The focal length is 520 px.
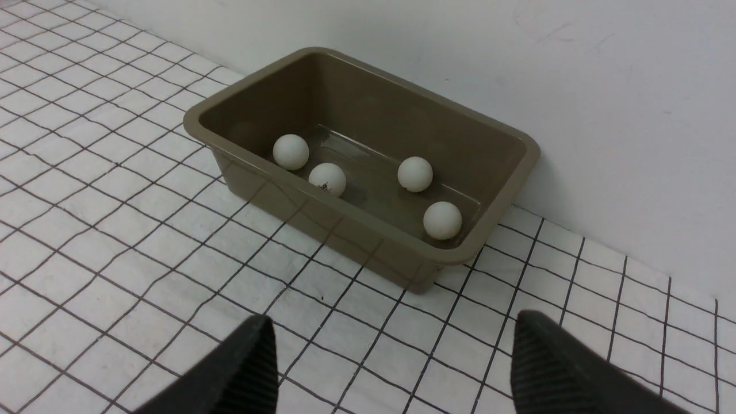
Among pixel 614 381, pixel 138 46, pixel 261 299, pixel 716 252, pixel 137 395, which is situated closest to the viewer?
pixel 614 381

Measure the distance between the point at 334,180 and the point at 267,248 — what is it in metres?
0.10

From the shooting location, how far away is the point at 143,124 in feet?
2.09

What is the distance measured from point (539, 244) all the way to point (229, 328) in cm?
34.2

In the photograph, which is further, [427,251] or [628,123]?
[628,123]

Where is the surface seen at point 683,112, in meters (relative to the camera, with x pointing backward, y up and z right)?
(-0.476, 0.094, 0.276)

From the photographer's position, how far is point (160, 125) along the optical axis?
64.1 centimetres

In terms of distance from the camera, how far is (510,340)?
48.3 cm

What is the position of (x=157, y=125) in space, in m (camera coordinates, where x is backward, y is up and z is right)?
(-0.640, 0.111, -0.271)

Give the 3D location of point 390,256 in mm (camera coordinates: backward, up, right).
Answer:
(-473, -37, 10)

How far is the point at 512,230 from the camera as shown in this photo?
59.5cm

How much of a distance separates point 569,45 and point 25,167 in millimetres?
569

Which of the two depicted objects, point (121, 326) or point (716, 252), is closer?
point (121, 326)

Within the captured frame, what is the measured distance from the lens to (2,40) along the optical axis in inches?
28.55

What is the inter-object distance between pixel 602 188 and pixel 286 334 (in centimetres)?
36.2

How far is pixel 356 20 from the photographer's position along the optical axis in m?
0.60

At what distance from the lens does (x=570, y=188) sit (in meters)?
0.58

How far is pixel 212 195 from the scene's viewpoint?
0.56 m

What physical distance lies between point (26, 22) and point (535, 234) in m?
0.78

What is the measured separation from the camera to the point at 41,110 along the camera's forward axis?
2.061ft

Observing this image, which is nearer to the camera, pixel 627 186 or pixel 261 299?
pixel 261 299

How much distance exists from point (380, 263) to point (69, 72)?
1.688ft

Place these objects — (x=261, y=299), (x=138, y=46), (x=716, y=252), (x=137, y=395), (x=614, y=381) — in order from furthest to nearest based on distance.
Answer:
(x=138, y=46) → (x=716, y=252) → (x=261, y=299) → (x=137, y=395) → (x=614, y=381)
